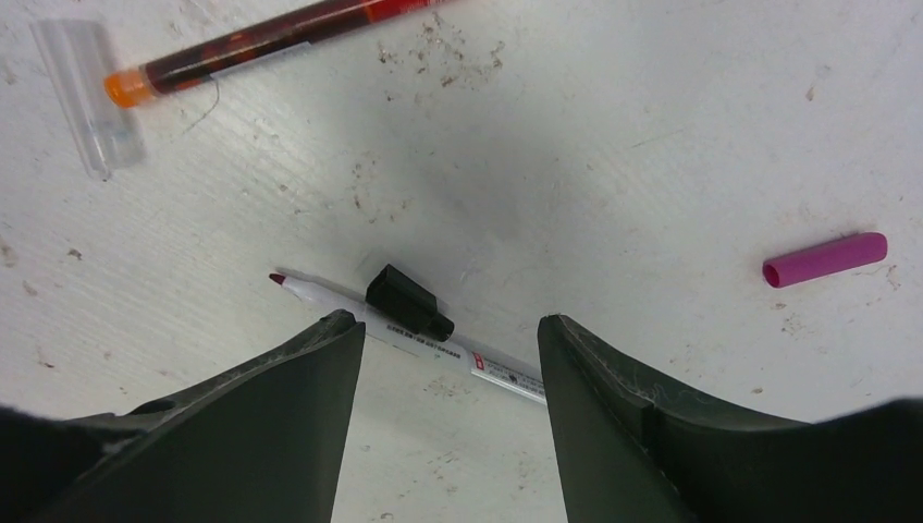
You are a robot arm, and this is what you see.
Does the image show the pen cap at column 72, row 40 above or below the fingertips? In the image, the pen cap at column 72, row 40 is above the fingertips.
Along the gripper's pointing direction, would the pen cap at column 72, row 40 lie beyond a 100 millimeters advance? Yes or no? no
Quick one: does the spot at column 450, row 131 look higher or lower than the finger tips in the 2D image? The spot at column 450, row 131 is higher in the 2D image.
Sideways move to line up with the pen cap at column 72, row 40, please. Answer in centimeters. Roughly 10.1 centimeters left.
